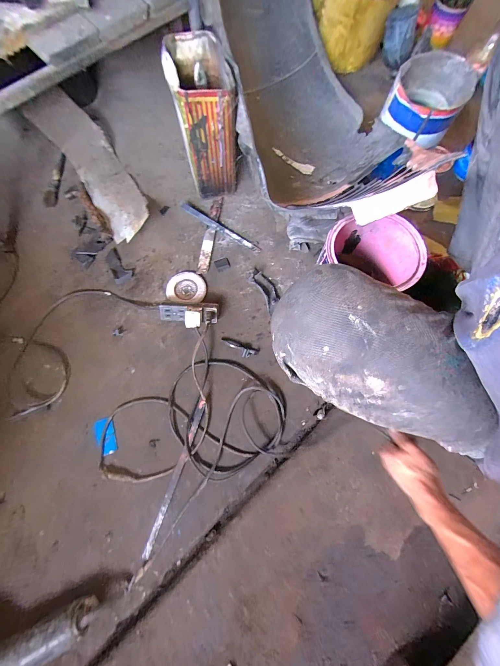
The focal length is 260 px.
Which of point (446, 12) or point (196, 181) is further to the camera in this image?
point (446, 12)

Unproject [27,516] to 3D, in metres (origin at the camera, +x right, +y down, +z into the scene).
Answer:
(-0.429, 0.354, 0.494)

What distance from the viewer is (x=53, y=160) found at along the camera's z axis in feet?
2.18

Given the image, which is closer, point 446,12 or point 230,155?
point 230,155

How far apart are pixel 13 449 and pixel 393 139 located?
3.264ft

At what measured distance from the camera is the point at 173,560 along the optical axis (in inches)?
18.88

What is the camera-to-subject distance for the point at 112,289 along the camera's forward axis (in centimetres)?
60.8

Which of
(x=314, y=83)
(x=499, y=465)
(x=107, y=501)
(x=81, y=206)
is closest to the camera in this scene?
(x=499, y=465)

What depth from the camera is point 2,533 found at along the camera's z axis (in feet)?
1.59

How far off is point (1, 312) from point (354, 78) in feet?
3.83

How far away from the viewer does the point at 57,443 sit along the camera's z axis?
0.53 meters

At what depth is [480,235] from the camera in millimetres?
399

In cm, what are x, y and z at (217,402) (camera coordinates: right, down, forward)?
(-6.8, 14.8, 54.5)

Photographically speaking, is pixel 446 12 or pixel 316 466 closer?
pixel 316 466

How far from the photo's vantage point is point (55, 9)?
0.46 m

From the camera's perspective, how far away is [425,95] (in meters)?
0.61

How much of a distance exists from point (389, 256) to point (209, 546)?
2.166 ft

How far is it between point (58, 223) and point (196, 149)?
1.257 feet

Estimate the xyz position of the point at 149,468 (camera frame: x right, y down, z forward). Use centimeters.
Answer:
(-20.1, 27.3, 51.6)

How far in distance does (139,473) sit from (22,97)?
2.420 feet

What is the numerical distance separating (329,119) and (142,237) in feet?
1.89

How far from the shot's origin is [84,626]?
0.42m

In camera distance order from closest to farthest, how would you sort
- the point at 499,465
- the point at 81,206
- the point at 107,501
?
the point at 499,465, the point at 107,501, the point at 81,206
